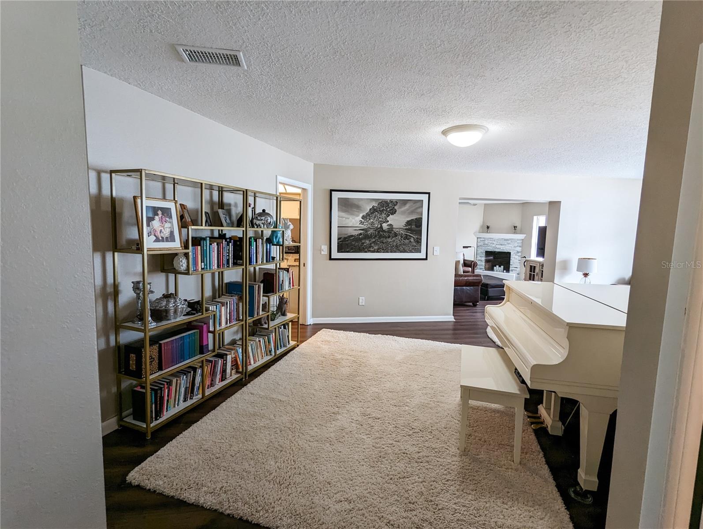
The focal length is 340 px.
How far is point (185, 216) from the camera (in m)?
2.57
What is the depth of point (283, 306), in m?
3.92
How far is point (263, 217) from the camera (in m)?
3.35
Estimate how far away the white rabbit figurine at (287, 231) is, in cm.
387.4
